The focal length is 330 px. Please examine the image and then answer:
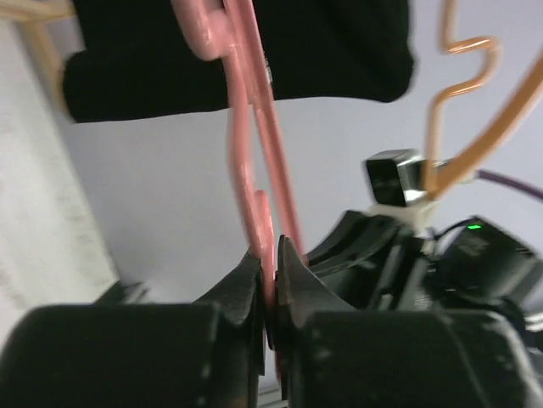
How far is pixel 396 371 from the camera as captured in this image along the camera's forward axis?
0.030 meters

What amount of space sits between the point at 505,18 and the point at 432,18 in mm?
126

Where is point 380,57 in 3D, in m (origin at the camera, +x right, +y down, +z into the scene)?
(0.096, -0.136, 0.304)

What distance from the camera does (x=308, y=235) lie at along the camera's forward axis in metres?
0.601

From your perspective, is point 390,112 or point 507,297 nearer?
point 507,297

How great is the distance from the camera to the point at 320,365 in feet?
0.102

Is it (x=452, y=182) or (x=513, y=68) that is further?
(x=513, y=68)

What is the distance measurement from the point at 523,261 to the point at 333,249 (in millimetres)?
145

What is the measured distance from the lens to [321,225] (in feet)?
1.961

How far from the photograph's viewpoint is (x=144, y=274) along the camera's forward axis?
59.7 centimetres

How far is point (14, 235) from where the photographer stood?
34.5 cm

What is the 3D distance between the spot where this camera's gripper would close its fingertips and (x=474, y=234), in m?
0.192

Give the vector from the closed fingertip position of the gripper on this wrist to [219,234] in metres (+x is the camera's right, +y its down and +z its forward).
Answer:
(-0.099, 0.032, 0.440)

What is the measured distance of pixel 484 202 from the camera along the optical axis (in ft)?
2.018

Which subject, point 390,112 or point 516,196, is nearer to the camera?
point 390,112

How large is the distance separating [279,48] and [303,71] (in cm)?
3.1

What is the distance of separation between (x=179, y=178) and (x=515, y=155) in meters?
0.605

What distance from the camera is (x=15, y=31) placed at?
0.452 m

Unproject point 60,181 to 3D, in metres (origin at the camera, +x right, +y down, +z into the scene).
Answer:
(-0.294, -0.032, 0.449)

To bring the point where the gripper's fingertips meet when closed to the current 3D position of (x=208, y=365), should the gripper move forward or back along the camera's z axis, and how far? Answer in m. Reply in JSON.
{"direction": "back", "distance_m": 0.115}

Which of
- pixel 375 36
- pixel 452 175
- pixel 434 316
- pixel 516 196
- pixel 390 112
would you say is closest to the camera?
pixel 434 316

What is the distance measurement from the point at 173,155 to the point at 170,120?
5.7 centimetres

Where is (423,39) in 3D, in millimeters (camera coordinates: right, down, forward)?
(245, -274, 546)

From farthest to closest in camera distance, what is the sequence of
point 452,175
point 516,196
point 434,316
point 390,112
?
point 516,196
point 390,112
point 452,175
point 434,316

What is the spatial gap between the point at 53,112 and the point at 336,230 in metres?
0.464

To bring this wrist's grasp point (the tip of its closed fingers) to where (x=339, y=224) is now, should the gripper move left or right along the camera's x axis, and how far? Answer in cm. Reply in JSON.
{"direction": "right", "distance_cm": 5.2}

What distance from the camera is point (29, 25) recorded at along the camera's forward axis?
18.48 inches
